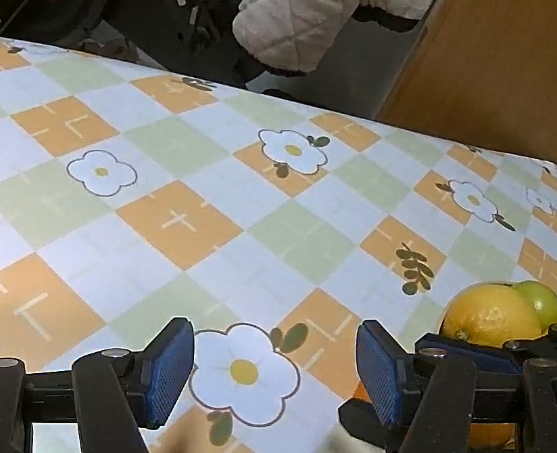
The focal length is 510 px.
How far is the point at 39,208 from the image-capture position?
0.842 ft

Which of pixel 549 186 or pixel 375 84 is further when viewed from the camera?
pixel 375 84

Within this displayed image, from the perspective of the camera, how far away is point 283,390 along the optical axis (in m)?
0.24

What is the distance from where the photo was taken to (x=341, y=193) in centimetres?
37.6

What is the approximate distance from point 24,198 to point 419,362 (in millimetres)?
233

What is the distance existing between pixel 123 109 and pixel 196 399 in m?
0.23

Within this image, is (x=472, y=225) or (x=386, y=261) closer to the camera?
(x=386, y=261)

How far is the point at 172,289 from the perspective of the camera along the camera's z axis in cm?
25.6

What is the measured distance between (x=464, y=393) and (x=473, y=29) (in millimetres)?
614

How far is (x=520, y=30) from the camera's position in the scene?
0.56m

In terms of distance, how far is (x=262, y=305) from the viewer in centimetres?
27.2

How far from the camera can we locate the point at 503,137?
0.66 meters

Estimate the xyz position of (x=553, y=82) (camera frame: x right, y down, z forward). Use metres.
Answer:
(0.369, -0.190, 0.587)

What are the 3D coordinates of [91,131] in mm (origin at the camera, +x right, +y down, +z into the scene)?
(-126, -64, 321)

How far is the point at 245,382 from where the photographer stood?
232mm

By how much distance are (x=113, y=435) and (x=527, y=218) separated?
48.5cm

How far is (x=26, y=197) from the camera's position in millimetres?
258

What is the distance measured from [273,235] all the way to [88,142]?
13.5cm

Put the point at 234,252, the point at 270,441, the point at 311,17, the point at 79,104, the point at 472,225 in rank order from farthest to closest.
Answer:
1. the point at 311,17
2. the point at 472,225
3. the point at 79,104
4. the point at 234,252
5. the point at 270,441

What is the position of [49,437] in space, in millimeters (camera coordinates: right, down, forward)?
(-91, 85, 176)

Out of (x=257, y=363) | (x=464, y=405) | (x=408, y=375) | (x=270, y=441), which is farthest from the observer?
(x=257, y=363)

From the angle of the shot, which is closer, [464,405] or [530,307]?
[464,405]

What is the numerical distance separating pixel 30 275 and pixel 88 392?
0.541 ft
